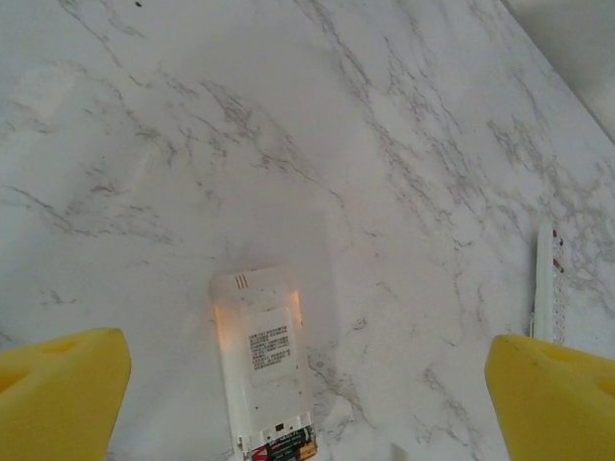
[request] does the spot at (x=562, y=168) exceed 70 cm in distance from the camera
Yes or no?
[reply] no
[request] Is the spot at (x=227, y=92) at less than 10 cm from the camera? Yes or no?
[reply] no
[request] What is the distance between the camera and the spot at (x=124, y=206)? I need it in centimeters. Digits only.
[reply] 21.7
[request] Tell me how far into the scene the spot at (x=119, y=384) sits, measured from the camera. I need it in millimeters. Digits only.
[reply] 92
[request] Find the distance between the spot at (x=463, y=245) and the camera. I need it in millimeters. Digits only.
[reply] 373
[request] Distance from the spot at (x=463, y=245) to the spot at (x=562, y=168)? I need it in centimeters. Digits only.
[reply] 23.9
